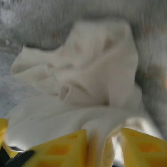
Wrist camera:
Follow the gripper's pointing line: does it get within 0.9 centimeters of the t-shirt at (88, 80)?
nope
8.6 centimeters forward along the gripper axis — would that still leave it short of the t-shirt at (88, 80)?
nope
